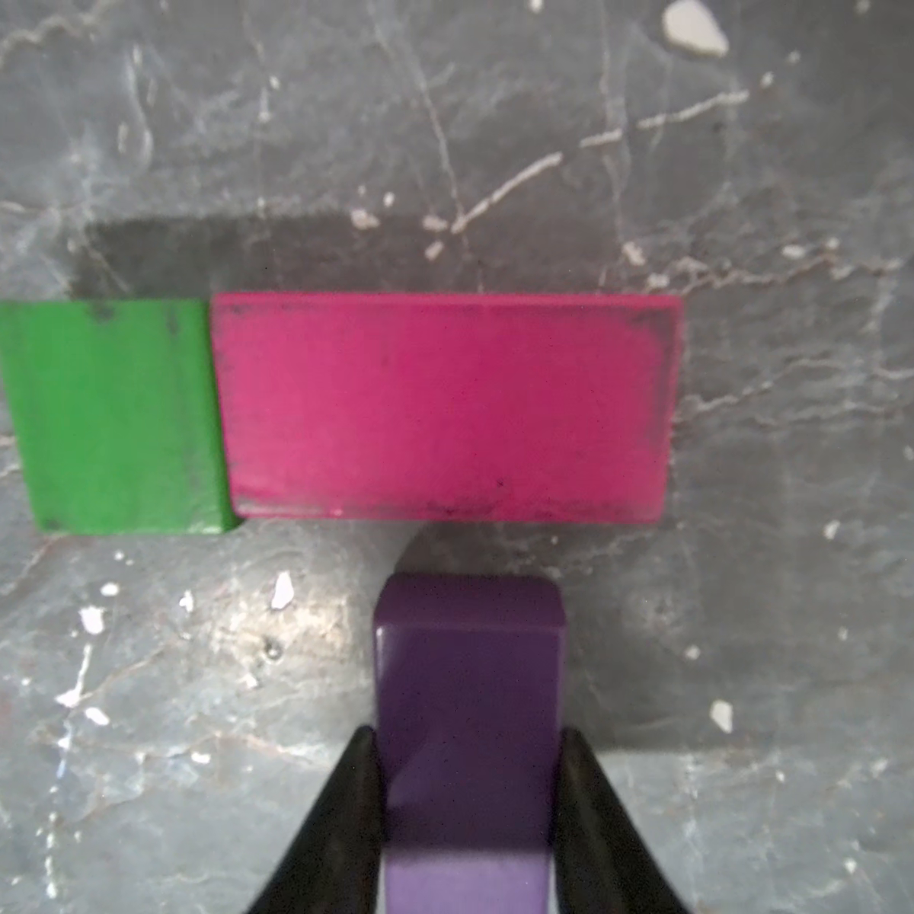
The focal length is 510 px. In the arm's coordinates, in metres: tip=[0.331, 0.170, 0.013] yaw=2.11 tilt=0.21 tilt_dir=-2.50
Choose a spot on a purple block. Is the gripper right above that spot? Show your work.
Purple block: at (467, 656)
Going straight down, the gripper lands at: (479, 750)
Error right in the picture ≈ -0.002 m
Error up in the picture ≈ 0.027 m
Picture right, in the arm's axes = (cos(yaw), sin(yaw)) = (cos(2.11), sin(2.11)) = (-0.513, 0.858)
Picture up, in the arm's axes = (-sin(yaw), cos(yaw)) = (-0.858, -0.513)
Move = error right · picture right + error up · picture up = -0.002 · (-0.513, 0.858) + 0.027 · (-0.858, -0.513) = (-0.022, -0.016) m
Goal = tip + move = (0.331, 0.170) + (-0.022, -0.016) = (0.309, 0.154) m
Length of the move = √((-0.022)² + (-0.016)²) = 0.027 m
Lined up (within 0.02 m)? 0.027 ≥ 0.02, so no
